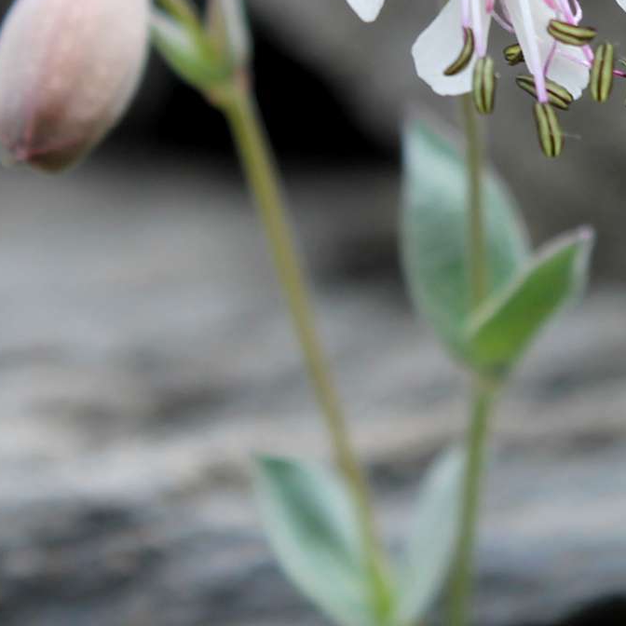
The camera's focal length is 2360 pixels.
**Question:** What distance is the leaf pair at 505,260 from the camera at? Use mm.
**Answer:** Looks like 146 mm.

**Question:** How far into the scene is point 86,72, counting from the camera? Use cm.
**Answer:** That's 12.5 cm.

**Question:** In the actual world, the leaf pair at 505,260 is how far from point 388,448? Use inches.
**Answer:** Roughly 1.8 in in a straight line.

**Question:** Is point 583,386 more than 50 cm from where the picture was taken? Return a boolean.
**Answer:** False

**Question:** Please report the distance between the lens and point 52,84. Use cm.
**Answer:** 12.4 cm, roughly.

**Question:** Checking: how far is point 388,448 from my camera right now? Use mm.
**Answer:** I'd say 186 mm.

